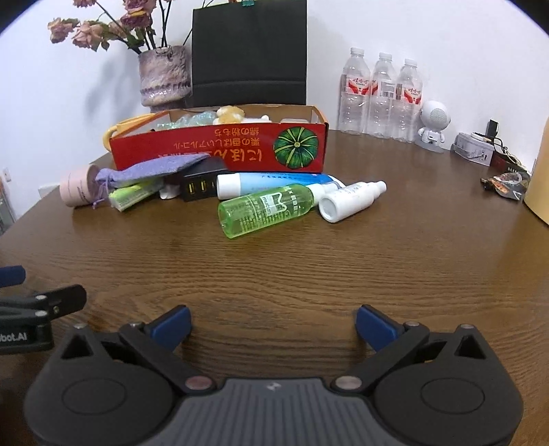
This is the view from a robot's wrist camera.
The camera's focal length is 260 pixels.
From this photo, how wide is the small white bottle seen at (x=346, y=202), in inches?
Looks like 1.0 in.
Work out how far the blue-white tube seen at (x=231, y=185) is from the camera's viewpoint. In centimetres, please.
Looks like 25.8 cm.
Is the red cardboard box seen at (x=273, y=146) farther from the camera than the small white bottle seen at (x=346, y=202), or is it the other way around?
It's the red cardboard box.
